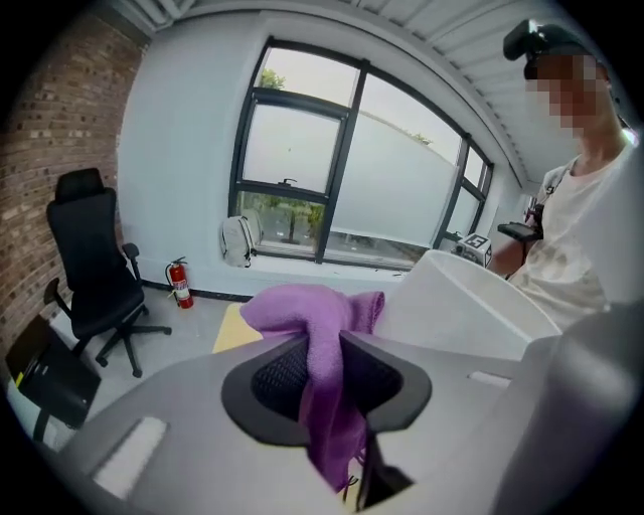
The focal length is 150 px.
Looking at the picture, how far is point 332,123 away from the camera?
3.618 feet

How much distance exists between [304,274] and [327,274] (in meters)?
0.237

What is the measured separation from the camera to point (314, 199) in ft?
4.487

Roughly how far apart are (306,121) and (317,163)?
1.307 ft

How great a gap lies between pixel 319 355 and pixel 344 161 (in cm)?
149.6

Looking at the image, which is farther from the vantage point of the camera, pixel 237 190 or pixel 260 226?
pixel 260 226

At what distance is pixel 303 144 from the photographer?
115.1 cm

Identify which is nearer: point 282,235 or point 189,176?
point 189,176

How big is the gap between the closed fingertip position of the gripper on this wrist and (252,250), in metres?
1.328

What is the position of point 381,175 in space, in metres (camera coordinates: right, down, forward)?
(0.630, -0.848, 1.399)

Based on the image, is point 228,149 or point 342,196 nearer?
point 228,149

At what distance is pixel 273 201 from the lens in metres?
1.380

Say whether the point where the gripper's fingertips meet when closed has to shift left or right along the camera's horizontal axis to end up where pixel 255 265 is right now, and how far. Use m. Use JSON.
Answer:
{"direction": "left", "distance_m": 0.612}

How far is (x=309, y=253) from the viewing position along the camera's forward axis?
1655 millimetres

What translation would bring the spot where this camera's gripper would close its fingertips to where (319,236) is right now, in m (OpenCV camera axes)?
(-0.023, -0.264, 1.440)

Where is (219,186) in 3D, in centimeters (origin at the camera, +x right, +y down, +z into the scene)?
(-76.3, -53.5, 96.2)

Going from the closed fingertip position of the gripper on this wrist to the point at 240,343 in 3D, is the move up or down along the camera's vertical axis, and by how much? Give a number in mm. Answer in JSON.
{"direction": "down", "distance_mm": 174}

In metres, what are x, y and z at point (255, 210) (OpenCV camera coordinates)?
(-0.645, -0.457, 1.385)

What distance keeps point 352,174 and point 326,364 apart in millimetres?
1561

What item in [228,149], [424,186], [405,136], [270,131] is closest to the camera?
[228,149]

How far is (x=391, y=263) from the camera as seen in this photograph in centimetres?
196.8

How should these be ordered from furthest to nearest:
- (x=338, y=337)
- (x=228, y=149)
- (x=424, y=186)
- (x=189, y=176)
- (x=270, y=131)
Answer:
(x=424, y=186) → (x=270, y=131) → (x=228, y=149) → (x=189, y=176) → (x=338, y=337)

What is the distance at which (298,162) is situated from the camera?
1.216 m

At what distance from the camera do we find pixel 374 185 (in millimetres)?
1437

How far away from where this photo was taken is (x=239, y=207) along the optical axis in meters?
1.333

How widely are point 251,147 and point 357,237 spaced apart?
1.406 meters

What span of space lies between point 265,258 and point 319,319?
4.869ft
